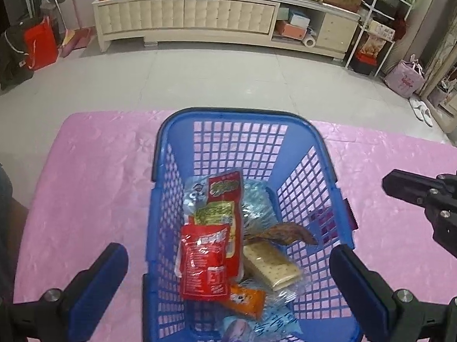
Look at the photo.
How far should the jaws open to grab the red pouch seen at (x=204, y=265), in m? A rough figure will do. Approx. 0.05 m
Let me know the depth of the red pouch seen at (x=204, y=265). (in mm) Approx. 235 mm
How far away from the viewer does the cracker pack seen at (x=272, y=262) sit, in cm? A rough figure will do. Approx. 24 cm
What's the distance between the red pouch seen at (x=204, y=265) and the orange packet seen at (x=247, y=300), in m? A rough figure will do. Approx. 0.06 m
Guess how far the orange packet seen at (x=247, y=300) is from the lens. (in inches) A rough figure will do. Approx. 8 in
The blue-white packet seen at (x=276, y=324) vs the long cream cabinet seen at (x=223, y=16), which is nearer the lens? The blue-white packet
